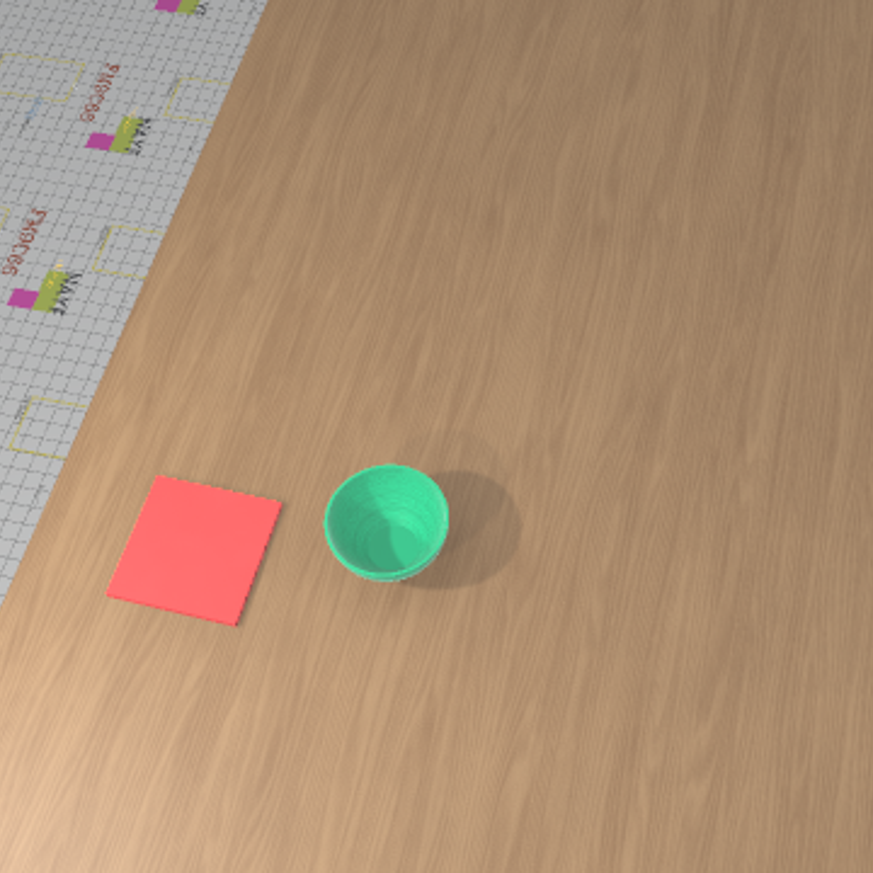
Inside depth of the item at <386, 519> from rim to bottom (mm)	45 mm
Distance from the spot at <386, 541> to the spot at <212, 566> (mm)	130 mm
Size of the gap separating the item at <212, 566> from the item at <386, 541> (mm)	57 mm
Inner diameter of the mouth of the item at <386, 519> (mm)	85 mm
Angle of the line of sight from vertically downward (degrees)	31°
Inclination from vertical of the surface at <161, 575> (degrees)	90°
